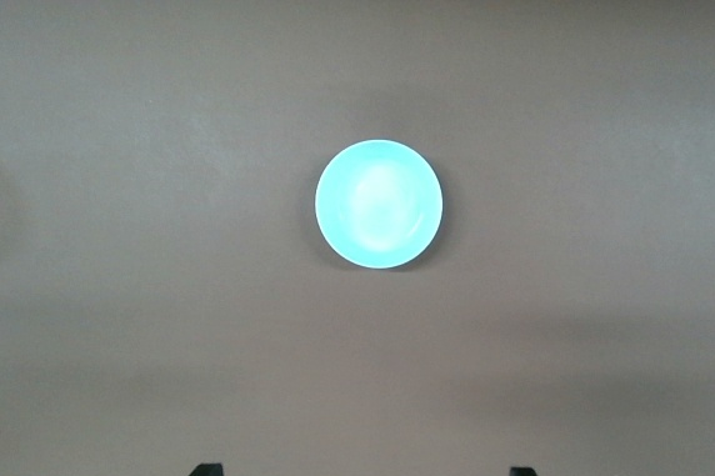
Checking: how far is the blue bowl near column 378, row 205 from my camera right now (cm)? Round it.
Approximately 48 cm.
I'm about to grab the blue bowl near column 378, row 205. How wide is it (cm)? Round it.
That'd be about 12 cm.
